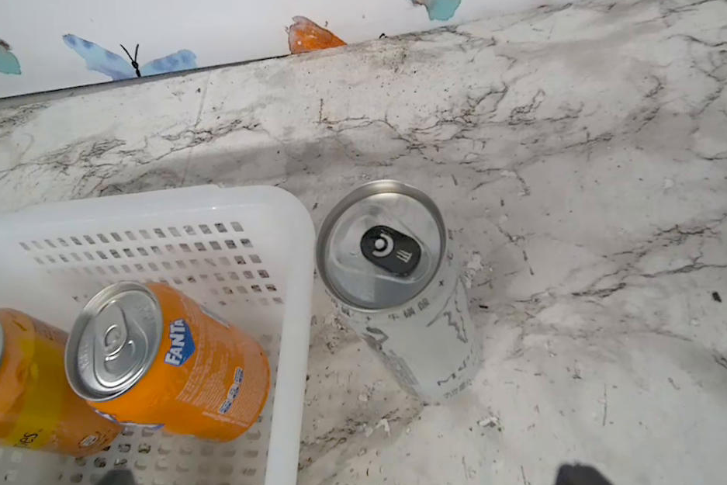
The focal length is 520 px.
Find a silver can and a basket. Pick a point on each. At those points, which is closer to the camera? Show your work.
Silver can: pixel (386, 252), depth: about 20.3 cm
Basket: pixel (219, 242), depth: about 31.2 cm
Comparison: 20.3 < 31.2
Closer to the camera: silver can
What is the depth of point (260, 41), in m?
0.500
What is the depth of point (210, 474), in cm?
32.5
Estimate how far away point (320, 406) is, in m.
0.328
